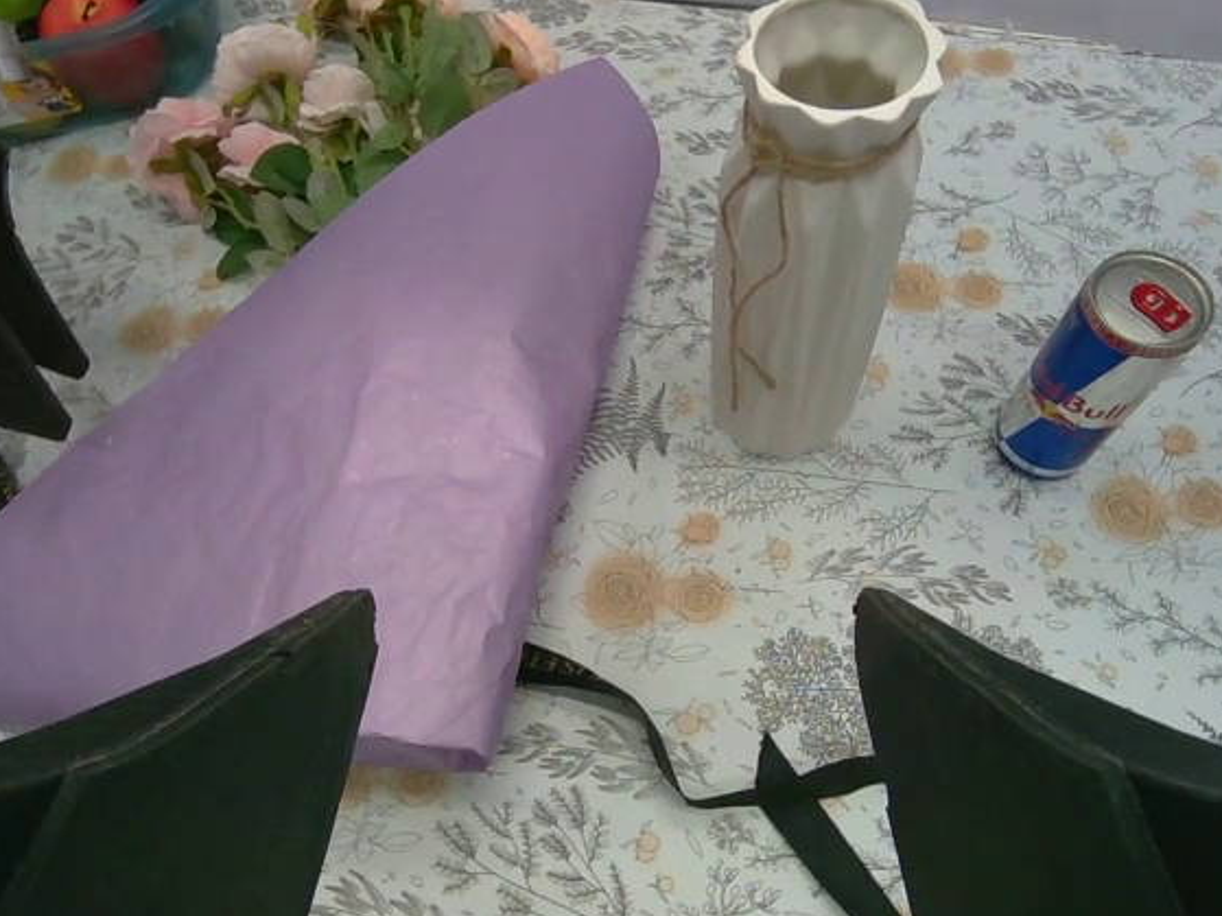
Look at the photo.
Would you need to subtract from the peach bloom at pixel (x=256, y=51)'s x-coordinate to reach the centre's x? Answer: No
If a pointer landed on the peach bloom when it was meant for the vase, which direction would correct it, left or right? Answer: Right
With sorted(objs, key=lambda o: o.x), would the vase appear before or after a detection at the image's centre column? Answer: After
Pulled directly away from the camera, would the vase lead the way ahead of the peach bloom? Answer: No
